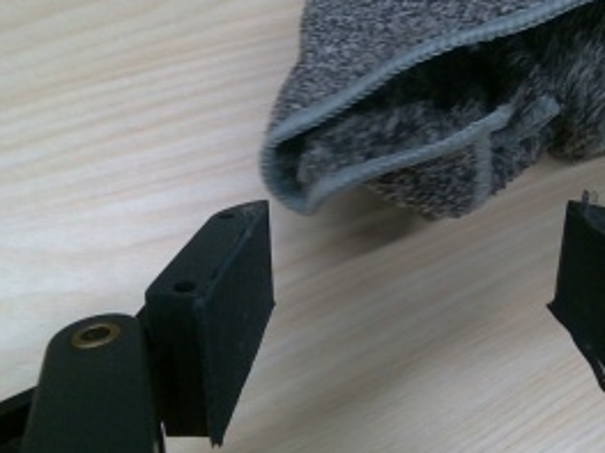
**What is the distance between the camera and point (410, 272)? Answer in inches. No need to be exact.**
Point (410, 272) has a depth from the camera of 7 in.

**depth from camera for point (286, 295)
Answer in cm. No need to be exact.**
Point (286, 295) is at a depth of 16 cm.

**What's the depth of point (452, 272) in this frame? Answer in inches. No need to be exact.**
From the lens, point (452, 272) is about 7 in away.

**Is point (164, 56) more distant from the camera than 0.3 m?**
no

